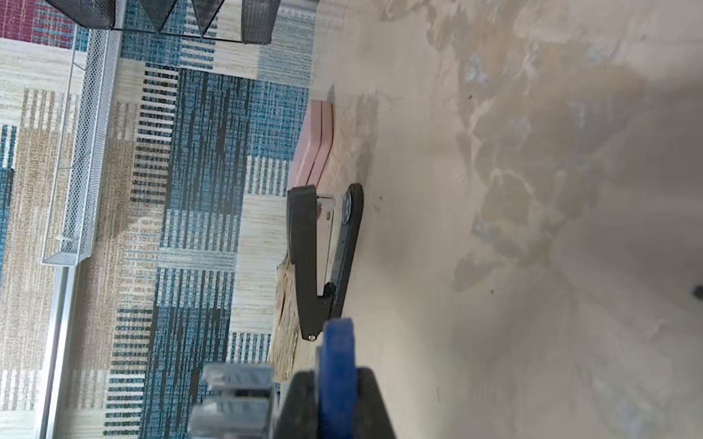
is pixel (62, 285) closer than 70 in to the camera yes
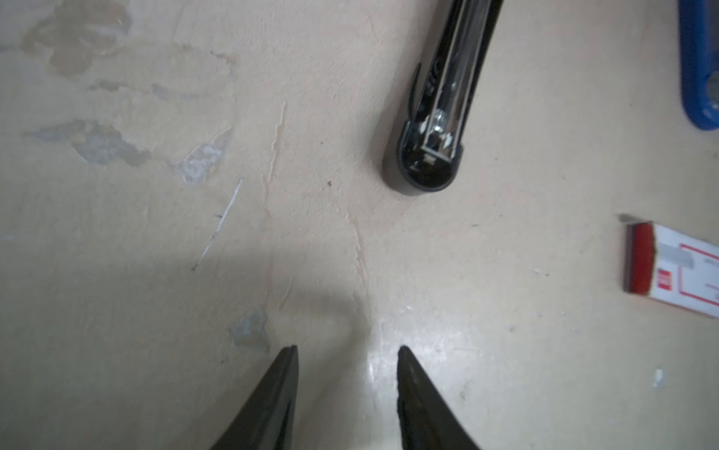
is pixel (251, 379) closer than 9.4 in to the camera yes
